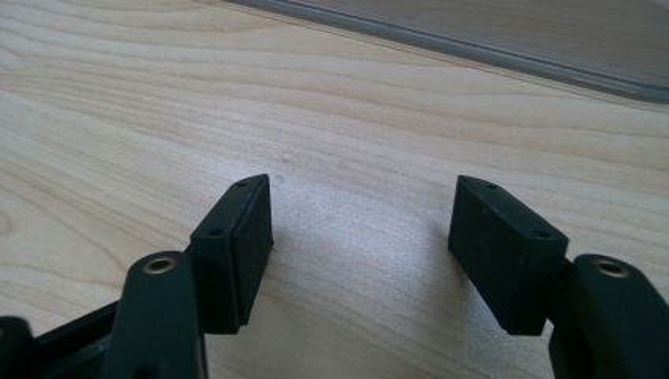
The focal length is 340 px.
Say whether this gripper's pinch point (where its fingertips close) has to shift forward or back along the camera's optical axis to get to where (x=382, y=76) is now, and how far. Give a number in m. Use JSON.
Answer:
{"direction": "forward", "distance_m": 0.032}

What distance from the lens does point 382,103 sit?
0.138 metres

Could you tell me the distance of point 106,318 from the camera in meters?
0.063

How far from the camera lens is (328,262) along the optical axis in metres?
0.107

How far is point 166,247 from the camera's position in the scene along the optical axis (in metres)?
0.110

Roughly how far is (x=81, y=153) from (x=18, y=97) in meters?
0.046

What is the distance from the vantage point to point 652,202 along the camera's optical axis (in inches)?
4.61

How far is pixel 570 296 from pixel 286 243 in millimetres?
76

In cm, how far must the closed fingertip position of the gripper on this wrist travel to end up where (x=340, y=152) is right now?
2.6

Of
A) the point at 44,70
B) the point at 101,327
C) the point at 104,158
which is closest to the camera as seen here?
the point at 101,327

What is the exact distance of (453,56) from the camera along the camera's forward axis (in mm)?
150

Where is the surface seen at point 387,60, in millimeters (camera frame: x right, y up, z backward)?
(23, 56, -149)

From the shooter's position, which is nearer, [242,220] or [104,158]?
[242,220]

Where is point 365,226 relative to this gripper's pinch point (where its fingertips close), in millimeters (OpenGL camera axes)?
(1, -6, 0)

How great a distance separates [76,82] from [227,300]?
13.5cm

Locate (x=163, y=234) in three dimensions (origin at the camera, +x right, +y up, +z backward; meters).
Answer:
(-0.056, -0.015, -0.112)

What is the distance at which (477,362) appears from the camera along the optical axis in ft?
0.306

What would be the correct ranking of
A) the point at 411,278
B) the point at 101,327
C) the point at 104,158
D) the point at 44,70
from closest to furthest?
1. the point at 101,327
2. the point at 411,278
3. the point at 104,158
4. the point at 44,70

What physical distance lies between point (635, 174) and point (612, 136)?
1.7cm

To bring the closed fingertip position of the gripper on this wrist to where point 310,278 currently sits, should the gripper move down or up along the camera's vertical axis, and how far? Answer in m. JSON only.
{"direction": "down", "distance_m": 0.021}

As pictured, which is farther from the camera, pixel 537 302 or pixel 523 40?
pixel 523 40

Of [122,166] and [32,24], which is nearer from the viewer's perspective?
[122,166]

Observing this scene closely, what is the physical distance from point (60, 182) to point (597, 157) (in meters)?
0.195

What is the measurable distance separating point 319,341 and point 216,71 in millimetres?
116

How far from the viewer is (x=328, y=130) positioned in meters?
0.132

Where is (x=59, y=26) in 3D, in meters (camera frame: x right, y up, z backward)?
(-0.130, 0.077, -0.162)

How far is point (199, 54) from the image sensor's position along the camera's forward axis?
0.152 metres
